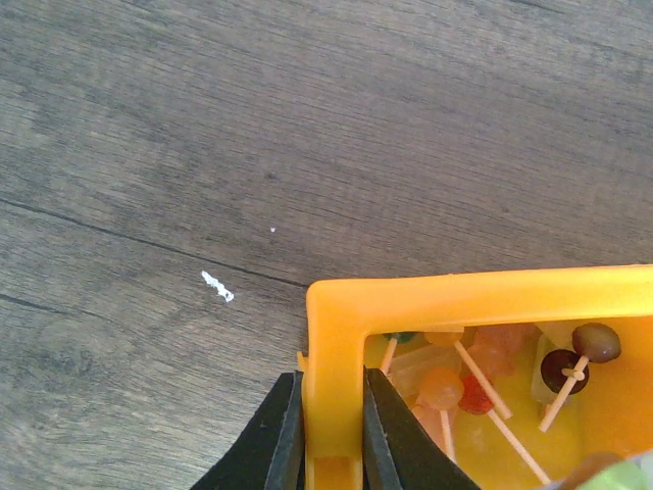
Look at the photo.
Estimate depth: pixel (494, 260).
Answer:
The z-distance from the camera to pixel (494, 260) is 15.9 cm.
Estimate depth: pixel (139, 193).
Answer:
The z-distance from the camera to pixel (139, 193) is 14.6 cm.
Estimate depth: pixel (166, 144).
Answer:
The z-distance from the camera to pixel (166, 144) is 14.8 cm.
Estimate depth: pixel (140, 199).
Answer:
The z-distance from the camera to pixel (140, 199) is 14.6 cm.
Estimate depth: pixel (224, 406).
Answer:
The z-distance from the camera to pixel (224, 406) is 14.5 cm.
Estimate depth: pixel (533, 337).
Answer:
The z-distance from the camera to pixel (533, 337) is 14.7 cm.
